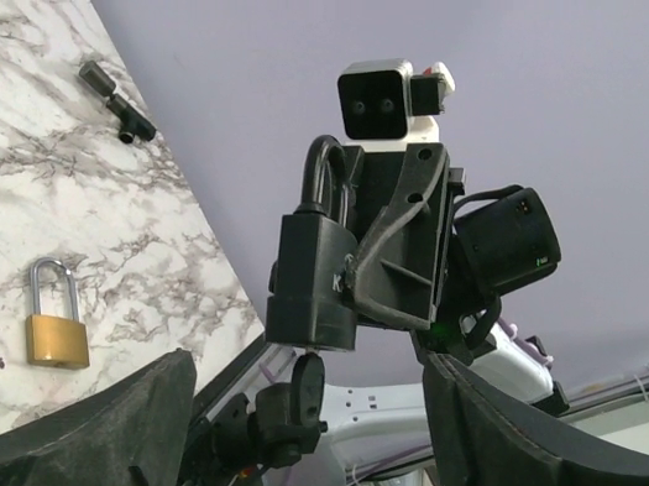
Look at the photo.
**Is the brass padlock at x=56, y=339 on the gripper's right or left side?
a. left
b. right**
a

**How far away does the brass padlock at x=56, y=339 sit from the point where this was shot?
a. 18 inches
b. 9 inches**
a

